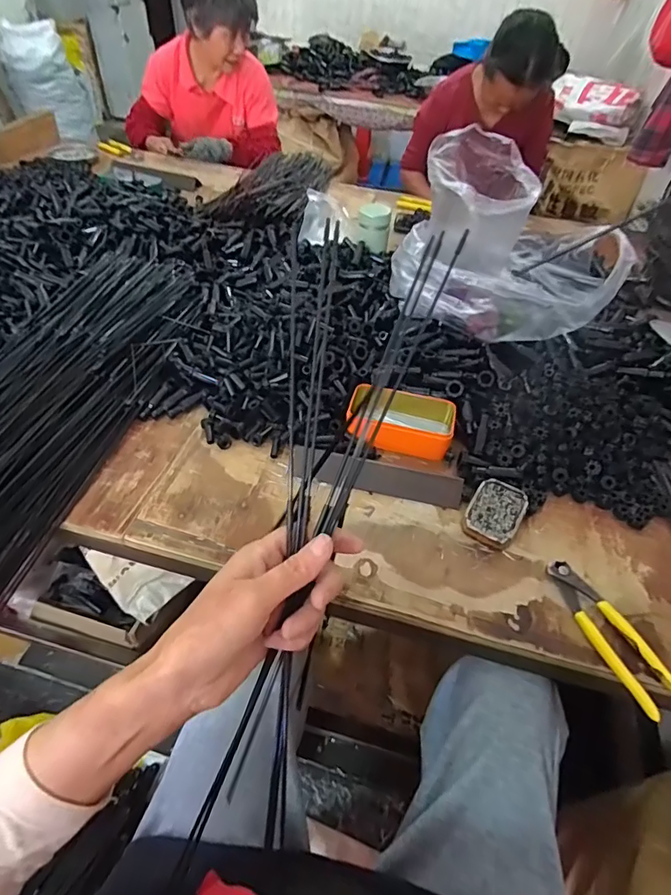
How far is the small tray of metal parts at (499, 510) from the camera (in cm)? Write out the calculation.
Opposite edges: (508, 484), (481, 543)
True span ≈ 7.9 cm
Span in pixels = √((508 − 481)² + (543 − 484)²) = 65 px
Focal length ≈ 490 px
Depth = focal length × true span / span in pixels = 490 × 7.9 / 65 = 59.6 cm
